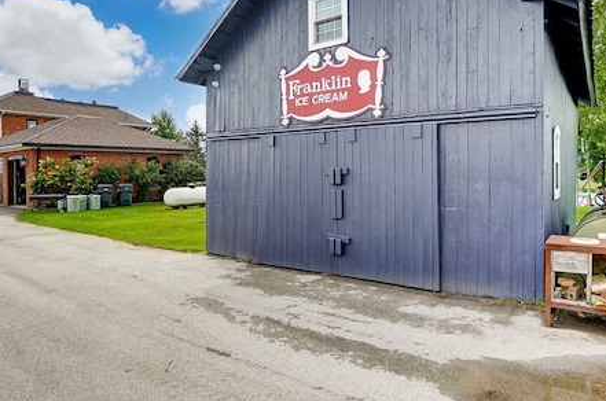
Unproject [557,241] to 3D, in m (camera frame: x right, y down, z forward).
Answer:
(3.08, 0.49, 4.32)

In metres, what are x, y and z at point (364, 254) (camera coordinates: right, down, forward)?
(1.10, 0.92, 6.55)

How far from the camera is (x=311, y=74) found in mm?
7010

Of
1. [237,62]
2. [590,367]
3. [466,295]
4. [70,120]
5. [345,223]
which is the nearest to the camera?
[590,367]

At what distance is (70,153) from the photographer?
2124 cm

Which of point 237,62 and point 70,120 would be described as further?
point 70,120

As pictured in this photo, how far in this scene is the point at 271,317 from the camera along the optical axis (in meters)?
5.02

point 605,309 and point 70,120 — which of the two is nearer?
point 605,309

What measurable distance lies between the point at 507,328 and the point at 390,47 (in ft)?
14.7

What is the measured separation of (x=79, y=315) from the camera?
5.46 meters

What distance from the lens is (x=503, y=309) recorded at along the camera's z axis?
483cm

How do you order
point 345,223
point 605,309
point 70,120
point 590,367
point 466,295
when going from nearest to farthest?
point 590,367 → point 605,309 → point 466,295 → point 345,223 → point 70,120

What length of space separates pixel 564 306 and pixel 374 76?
4.30m

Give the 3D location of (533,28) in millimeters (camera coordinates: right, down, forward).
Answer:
(3139, -2339, 4629)

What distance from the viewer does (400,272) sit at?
611 centimetres

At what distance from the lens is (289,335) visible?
4433 millimetres

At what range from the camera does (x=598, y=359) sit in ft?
11.3

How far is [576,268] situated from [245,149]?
6374 mm

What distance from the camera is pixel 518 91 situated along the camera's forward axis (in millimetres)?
4808

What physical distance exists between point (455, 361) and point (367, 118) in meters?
4.06

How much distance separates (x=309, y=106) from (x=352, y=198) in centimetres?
195

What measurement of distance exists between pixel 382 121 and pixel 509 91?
200 cm
